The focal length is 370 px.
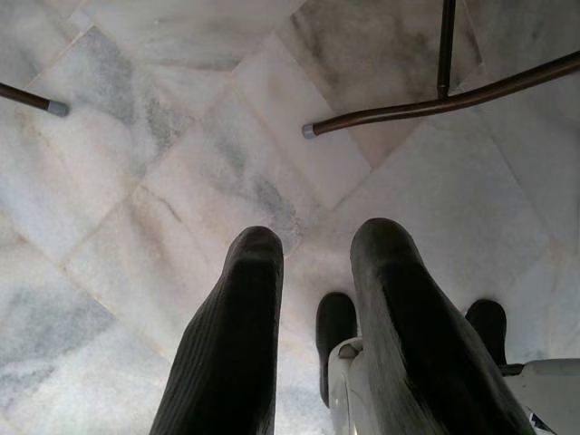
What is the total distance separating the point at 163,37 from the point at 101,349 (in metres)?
0.569

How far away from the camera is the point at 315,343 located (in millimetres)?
651

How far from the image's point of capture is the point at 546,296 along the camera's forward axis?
2.184 ft

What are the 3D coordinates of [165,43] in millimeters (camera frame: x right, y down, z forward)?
(-236, -316, 678)

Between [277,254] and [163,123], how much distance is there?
0.635 m

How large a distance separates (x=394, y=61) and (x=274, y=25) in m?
0.233

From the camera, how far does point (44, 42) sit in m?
0.675

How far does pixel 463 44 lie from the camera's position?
697 millimetres

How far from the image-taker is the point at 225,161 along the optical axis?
668mm

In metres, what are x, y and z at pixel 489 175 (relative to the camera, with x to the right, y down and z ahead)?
(0.356, -0.075, 0.673)

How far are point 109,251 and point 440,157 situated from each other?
616 mm

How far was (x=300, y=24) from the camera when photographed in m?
0.687

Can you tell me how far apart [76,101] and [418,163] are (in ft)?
2.062

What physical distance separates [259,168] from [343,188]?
156mm

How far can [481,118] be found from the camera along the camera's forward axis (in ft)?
2.227

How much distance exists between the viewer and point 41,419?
63.6 cm

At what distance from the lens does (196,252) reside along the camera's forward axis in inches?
25.83

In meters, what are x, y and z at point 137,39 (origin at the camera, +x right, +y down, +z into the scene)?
(-0.287, -0.325, 0.678)
